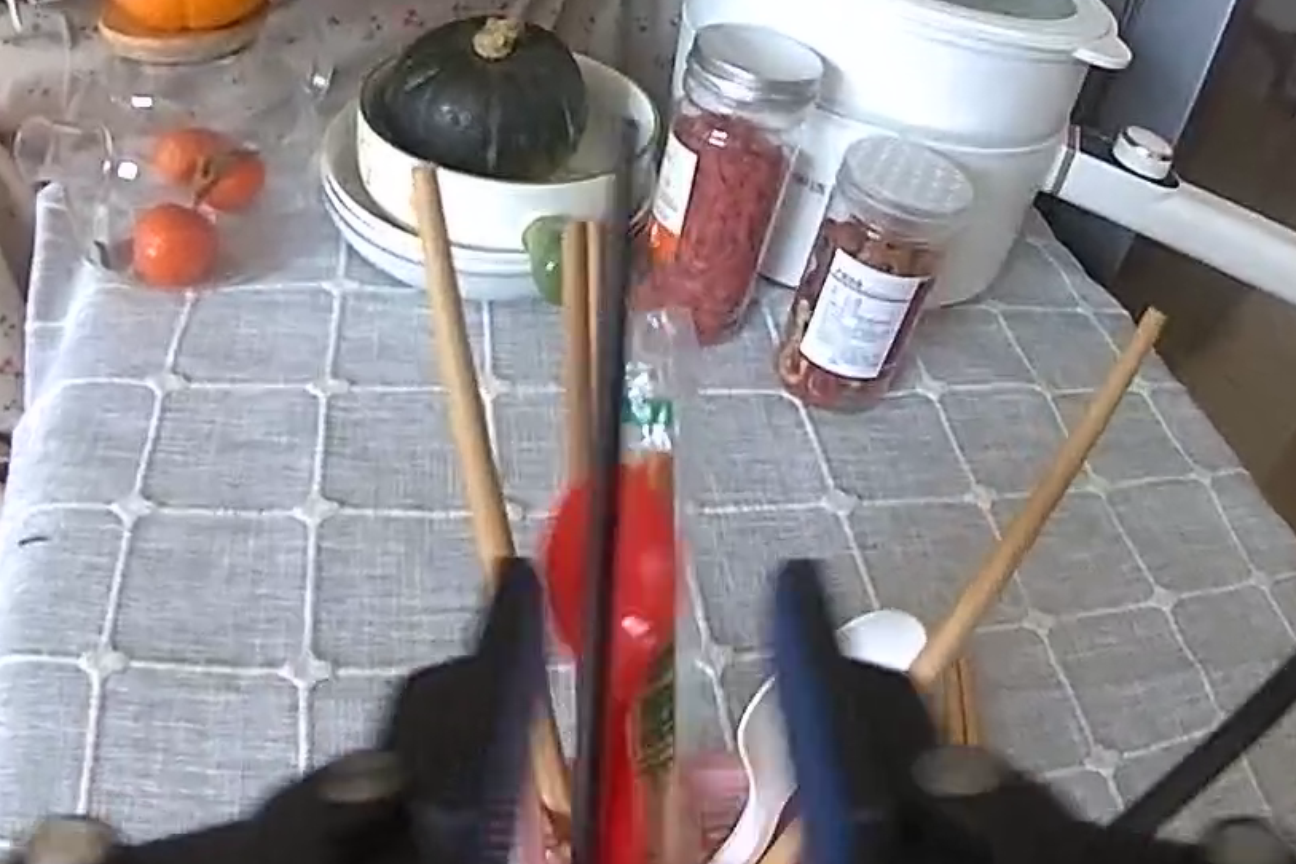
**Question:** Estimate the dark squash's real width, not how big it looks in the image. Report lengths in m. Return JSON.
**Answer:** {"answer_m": 0.104}

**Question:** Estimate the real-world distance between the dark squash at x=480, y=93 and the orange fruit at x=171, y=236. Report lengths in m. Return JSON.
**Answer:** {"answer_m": 0.162}

